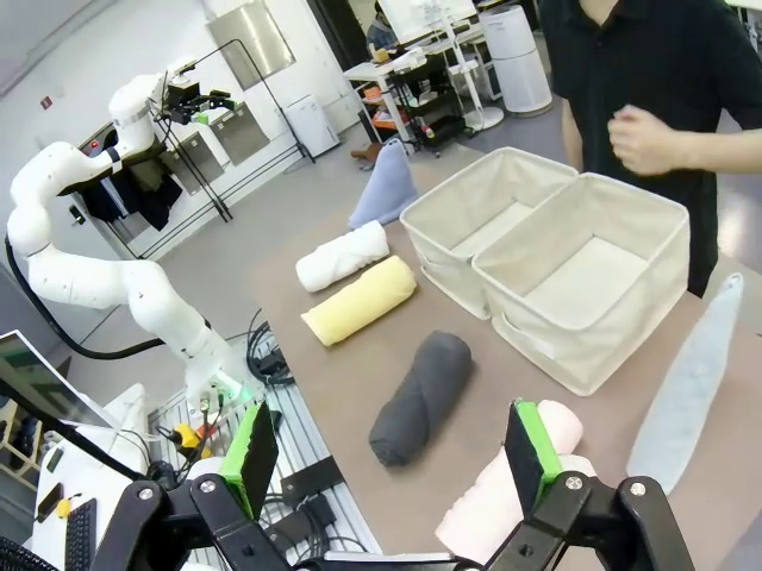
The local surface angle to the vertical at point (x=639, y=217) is 7 degrees.
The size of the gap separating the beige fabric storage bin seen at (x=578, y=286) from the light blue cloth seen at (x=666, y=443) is 9.2 cm.
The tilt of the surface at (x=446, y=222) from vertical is 5 degrees.
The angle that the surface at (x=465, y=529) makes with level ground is 9 degrees.
